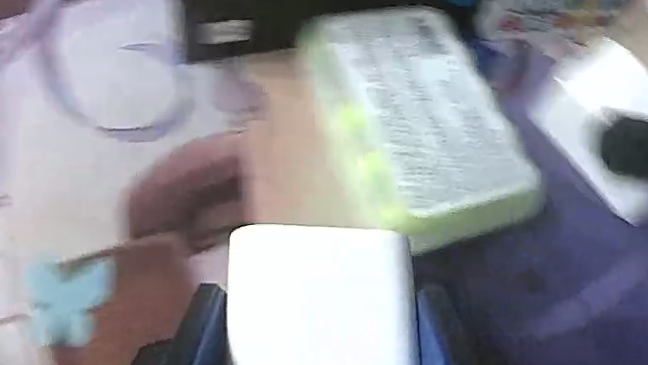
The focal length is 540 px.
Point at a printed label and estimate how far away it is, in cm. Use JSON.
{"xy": [417, 122], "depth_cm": 14.6}
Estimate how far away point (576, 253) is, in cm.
15.2
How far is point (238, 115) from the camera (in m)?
0.160
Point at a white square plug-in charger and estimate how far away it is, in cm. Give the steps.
Position in the image: (323, 330)
Opposite edges: (227, 324), (416, 324)
Apparent span = 416 - 227 = 189 px
Real span ~ 3.8 cm
Depth = focal length * real span / apparent span = 540 * 3.8 / 189 = 10.9 cm
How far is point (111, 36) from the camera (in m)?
0.170
